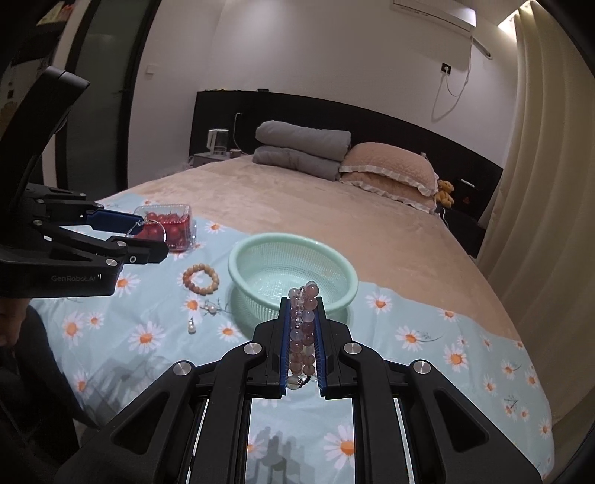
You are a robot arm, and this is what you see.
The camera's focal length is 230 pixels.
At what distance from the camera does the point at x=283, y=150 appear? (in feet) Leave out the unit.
4.8
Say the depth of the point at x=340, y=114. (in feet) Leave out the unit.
5.2
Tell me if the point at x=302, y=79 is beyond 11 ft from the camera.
No
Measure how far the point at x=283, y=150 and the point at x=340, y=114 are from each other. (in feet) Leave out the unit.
2.1
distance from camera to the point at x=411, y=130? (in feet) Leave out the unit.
4.9
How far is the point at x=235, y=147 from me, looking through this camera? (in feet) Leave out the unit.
6.5
